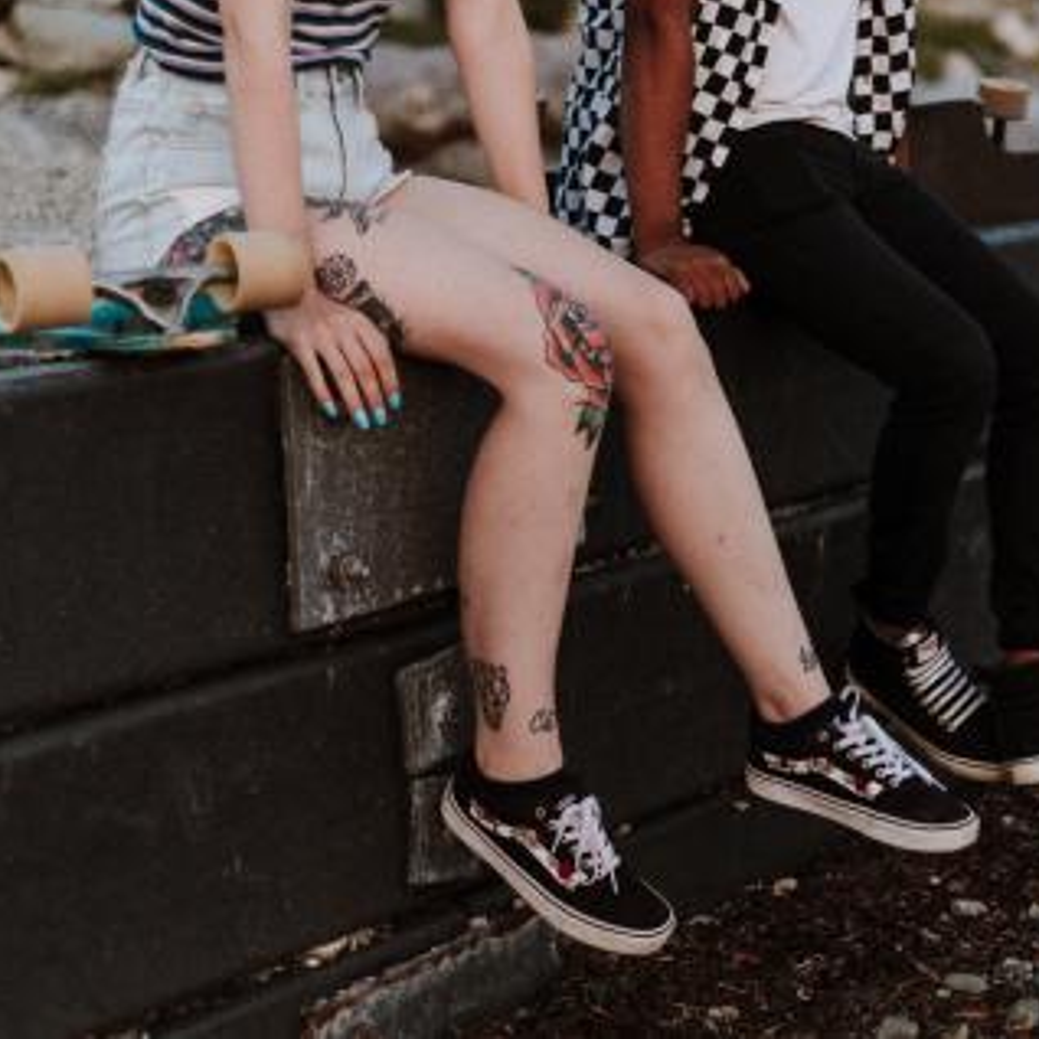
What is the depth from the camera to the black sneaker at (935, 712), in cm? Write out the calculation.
Opposite edges: (865, 624), (1001, 780)
Real span across the line of sight ≈ 30.9 cm
Span in pixels = sqrt((1001 - 865)^2 + (780 - 624)^2) = 207 px
Focal length ≈ 2780 px
Distance from the camera = focal length * real span / span in pixels = 2780 * 30.9 / 207 = 415.0 cm
